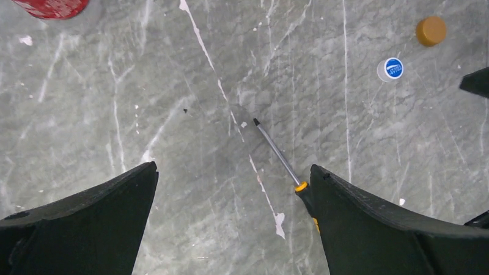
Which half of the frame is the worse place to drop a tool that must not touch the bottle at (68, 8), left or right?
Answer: Left
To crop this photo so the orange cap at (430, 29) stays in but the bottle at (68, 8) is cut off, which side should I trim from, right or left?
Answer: Left
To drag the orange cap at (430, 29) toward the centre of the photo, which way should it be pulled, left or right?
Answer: Left
